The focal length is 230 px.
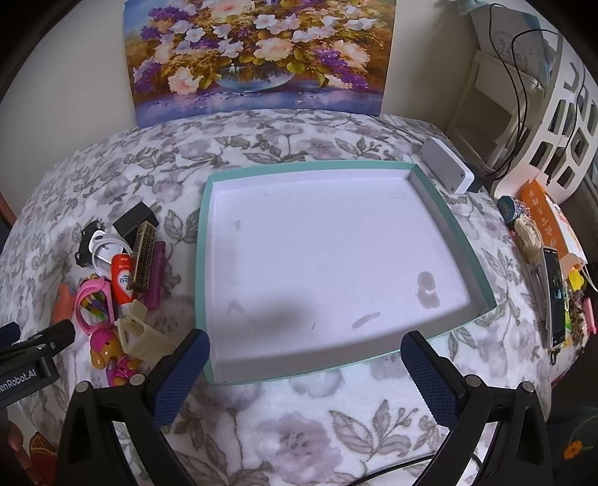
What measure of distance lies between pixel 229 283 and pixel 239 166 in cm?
17.9

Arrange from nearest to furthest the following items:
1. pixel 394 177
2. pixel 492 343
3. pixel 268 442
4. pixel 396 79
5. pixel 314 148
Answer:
1. pixel 268 442
2. pixel 492 343
3. pixel 394 177
4. pixel 314 148
5. pixel 396 79

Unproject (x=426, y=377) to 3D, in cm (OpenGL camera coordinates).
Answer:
(5.0, -4.6, -7.5)

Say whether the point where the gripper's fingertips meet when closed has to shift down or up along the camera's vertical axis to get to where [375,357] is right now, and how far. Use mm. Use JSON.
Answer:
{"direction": "down", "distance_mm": 36}

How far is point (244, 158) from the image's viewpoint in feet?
1.019

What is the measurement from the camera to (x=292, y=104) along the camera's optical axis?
0.407m

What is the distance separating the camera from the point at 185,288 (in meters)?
0.207

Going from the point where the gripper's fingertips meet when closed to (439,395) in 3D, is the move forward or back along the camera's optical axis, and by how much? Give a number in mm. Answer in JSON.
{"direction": "back", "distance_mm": 66}

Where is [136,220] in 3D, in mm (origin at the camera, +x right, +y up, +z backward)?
(-193, 50, -214)

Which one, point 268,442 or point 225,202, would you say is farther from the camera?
point 225,202

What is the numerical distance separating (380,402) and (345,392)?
34 millimetres

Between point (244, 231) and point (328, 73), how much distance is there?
15.24 inches

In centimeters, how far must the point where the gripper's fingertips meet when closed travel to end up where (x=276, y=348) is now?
6.9

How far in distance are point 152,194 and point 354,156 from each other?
311mm

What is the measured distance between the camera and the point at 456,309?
208mm

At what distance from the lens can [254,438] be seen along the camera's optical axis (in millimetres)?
144

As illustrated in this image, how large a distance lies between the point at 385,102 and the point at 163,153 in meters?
0.512

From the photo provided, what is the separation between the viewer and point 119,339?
0.157 m

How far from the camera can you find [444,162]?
0.996 feet

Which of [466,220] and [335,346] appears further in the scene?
[466,220]

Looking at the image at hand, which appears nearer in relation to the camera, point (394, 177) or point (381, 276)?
point (381, 276)

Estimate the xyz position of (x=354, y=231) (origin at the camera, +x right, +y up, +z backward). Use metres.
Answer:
(0.057, 0.035, -0.249)

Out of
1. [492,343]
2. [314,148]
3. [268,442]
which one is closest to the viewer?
[268,442]

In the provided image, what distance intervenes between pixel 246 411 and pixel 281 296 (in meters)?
0.108

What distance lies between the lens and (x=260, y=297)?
0.206 m

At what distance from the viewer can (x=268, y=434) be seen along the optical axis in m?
0.147

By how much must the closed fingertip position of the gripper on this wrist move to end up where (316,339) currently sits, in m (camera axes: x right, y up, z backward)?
(0.010, -0.029, -0.061)
